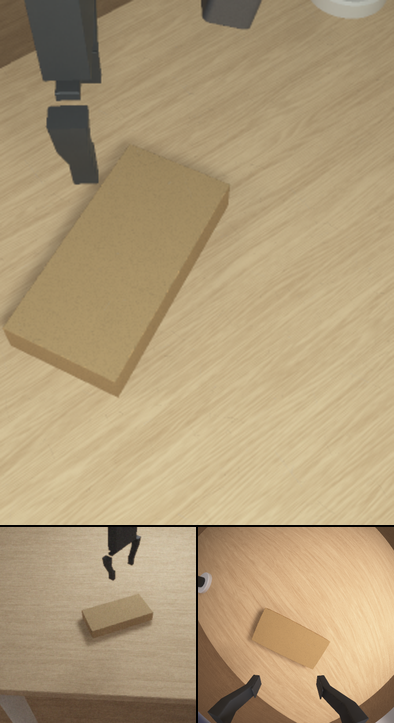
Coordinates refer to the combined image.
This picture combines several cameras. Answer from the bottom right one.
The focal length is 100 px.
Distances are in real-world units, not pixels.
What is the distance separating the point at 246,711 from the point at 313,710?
1718 millimetres

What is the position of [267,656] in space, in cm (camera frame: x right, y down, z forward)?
(-9.5, 10.3, 30.4)

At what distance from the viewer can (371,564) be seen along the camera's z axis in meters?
0.28

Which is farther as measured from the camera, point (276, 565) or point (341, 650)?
point (341, 650)

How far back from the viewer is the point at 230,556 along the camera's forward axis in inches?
10.38

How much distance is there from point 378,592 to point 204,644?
1.86 m

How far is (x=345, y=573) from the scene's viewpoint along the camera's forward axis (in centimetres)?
28.4

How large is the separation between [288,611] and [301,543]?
10.03 inches

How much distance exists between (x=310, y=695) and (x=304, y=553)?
52.3 centimetres

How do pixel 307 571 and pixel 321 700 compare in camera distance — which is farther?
pixel 321 700

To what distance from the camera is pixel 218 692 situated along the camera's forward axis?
107.8 cm

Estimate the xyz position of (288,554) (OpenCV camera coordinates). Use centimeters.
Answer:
(-2.3, -23.5, 27.4)

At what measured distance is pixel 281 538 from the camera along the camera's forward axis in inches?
10.43

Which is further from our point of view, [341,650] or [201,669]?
[201,669]

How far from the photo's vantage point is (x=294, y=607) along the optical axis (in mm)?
291

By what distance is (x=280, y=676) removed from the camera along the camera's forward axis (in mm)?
312

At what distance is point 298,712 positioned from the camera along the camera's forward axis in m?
0.34
